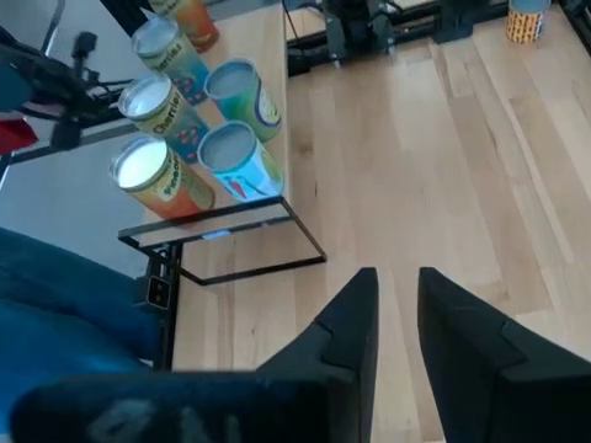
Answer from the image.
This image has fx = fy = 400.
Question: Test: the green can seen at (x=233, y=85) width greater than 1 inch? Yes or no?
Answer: Yes

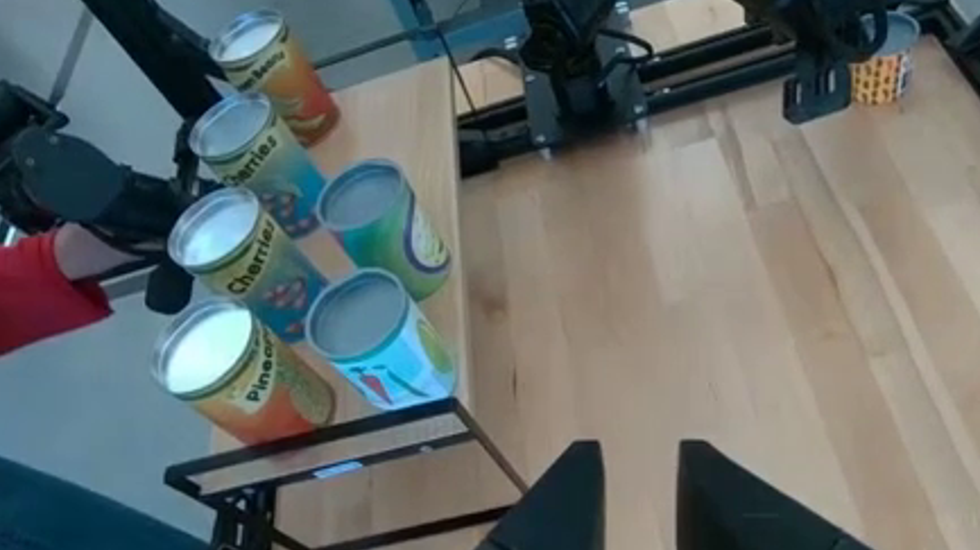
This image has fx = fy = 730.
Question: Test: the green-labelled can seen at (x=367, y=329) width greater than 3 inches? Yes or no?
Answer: No

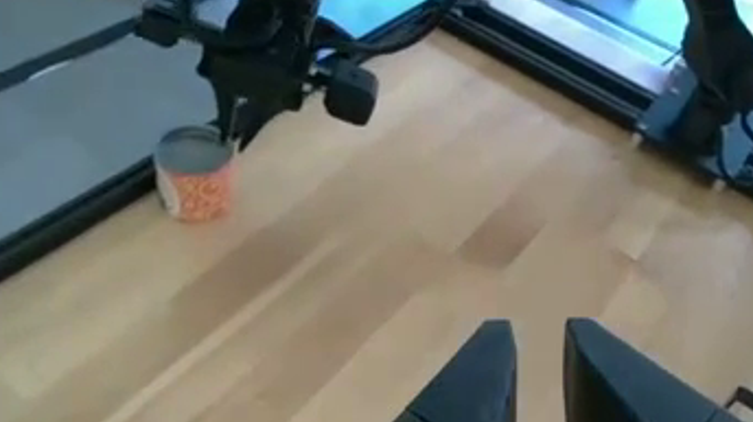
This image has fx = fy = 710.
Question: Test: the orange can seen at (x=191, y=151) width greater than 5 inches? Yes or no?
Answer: No

